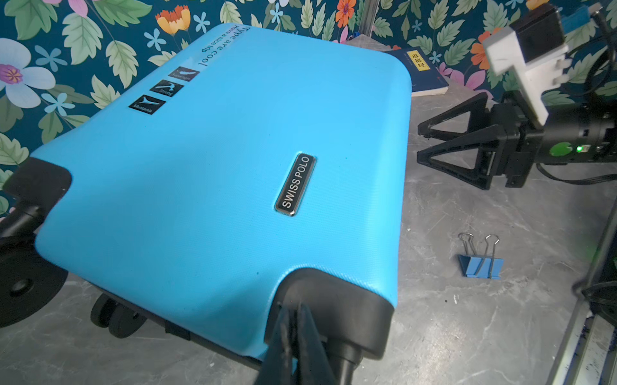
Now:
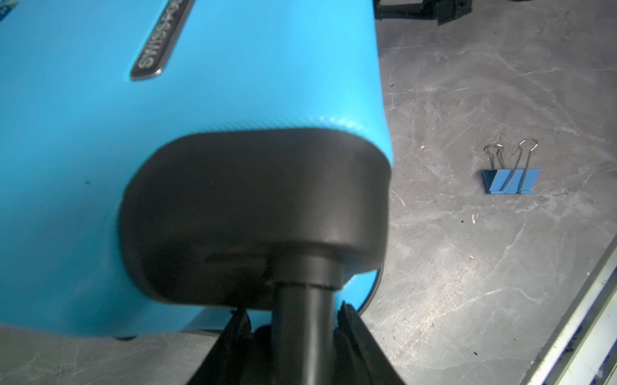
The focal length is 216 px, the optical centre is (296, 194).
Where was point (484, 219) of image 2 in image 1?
[463, 300]
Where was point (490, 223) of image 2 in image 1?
[469, 304]
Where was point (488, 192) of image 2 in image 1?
[465, 275]
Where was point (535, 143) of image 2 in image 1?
[497, 239]
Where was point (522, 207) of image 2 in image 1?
[493, 291]
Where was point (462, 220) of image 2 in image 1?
[445, 300]
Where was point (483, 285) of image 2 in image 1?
[469, 366]
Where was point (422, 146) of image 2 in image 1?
[409, 229]
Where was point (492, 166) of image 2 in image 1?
[466, 252]
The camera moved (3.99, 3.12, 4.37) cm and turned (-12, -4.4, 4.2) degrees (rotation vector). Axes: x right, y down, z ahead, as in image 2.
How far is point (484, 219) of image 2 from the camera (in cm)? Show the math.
In image 1: (463, 300)
Lens distortion: small, but non-square pixels can throw off triangulation
Depth ≈ 28.4 cm
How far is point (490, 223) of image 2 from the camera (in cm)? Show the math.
In image 1: (469, 304)
Lens distortion: small, but non-square pixels can throw off triangulation
Depth ≈ 28.2 cm
